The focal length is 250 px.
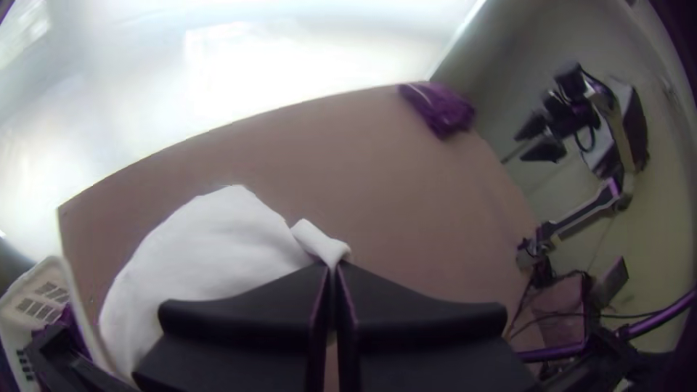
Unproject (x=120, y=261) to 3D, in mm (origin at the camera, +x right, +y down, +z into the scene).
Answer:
(-337, 98, 286)

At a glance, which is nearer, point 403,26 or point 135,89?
point 135,89

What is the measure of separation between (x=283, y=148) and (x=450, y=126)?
518mm

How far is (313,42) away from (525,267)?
0.895m

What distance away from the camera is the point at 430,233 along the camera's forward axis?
50.5 cm

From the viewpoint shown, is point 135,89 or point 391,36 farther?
point 391,36

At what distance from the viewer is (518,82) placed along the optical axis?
134.0 centimetres

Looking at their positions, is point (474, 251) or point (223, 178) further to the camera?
point (474, 251)

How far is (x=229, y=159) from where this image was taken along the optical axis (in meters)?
0.436

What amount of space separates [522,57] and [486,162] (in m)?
1.378

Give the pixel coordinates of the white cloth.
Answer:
(210, 247)

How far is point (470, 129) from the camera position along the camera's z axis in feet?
2.599

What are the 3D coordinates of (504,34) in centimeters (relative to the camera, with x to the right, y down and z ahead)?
(117.2, -112.0, 108.9)

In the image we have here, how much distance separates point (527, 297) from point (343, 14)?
0.965m

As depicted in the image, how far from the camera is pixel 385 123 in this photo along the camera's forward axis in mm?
629

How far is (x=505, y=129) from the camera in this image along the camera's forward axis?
159.9 centimetres

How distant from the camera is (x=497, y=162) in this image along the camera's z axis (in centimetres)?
76.7

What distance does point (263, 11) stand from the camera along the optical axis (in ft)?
1.422
